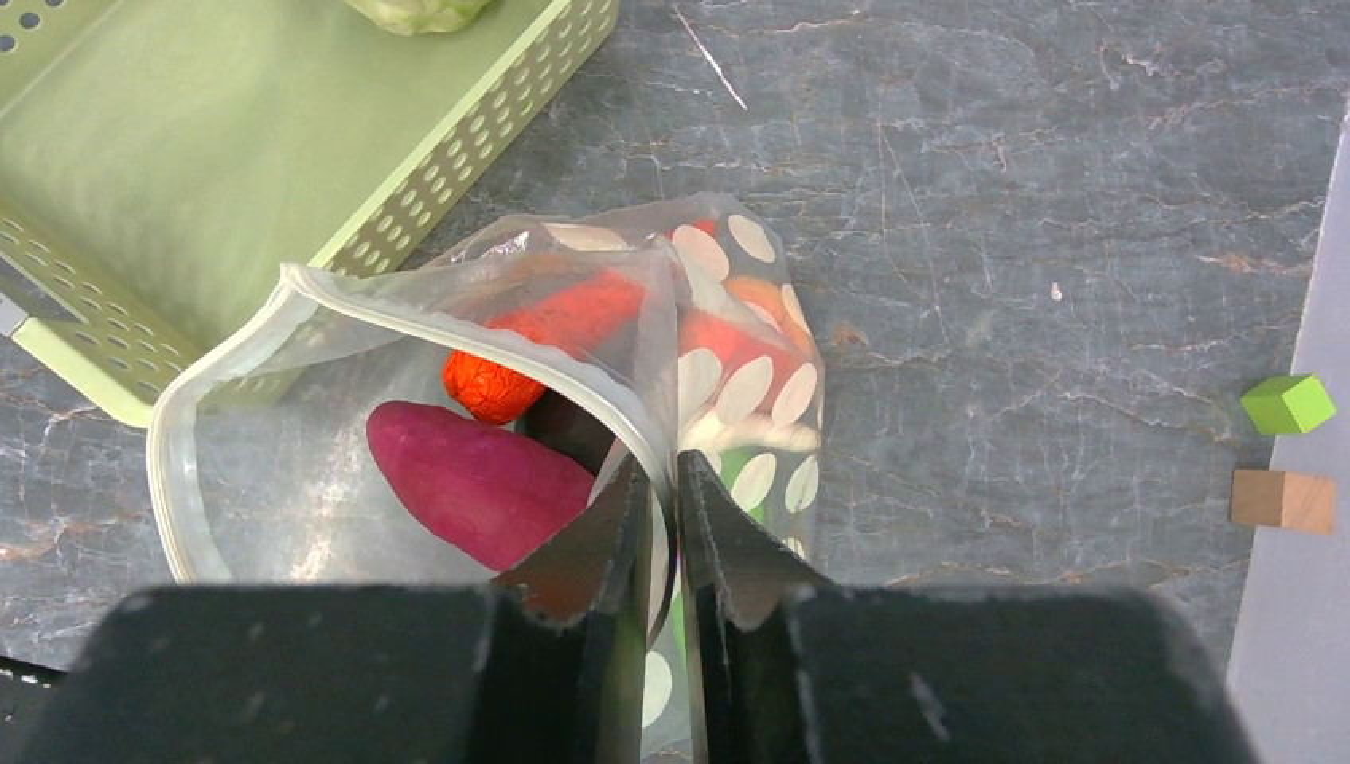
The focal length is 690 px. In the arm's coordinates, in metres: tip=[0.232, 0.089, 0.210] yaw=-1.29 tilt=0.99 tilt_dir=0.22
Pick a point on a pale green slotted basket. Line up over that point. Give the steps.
Pale green slotted basket: at (241, 136)
Going straight down, the gripper lands at: (664, 461)
Error right in the image ≈ -0.194 m
Error up in the image ≈ 0.158 m
Image right, in the arm's axes = (cos(yaw), sin(yaw)) = (cos(-1.29), sin(-1.29)) = (0.277, -0.961)
Image up, in the arm's axes = (-sin(yaw), cos(yaw)) = (0.961, 0.277)
Move = error right × image right + error up × image up = -0.194 × (0.277, -0.961) + 0.158 × (0.961, 0.277) = (0.098, 0.230) m
Goal = tip + move = (0.232, 0.089) + (0.098, 0.230) = (0.330, 0.319) m
Distance to move = √(0.098² + 0.230²) = 0.250 m
Already lined up (within 0.02 m)? 0.250 ≥ 0.02, so no
